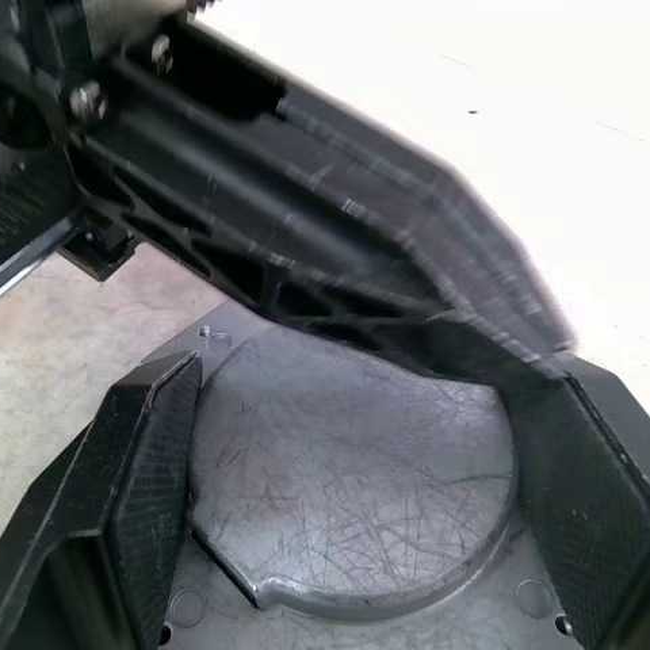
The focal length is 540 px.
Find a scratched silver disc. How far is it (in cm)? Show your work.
Position in the image: (352, 477)
Edge pixels: (193, 445), (500, 534)
Size in the image = sqrt((500 - 193)^2 + (534 - 445)^2) = 320 px
Real size ≈ 5.2 cm
Depth = focal length * real size / size in the image = 540 * 5.2 / 320 = 8.8 cm
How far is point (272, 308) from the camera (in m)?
0.073
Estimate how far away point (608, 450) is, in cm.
6.4
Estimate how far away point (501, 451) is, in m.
0.089
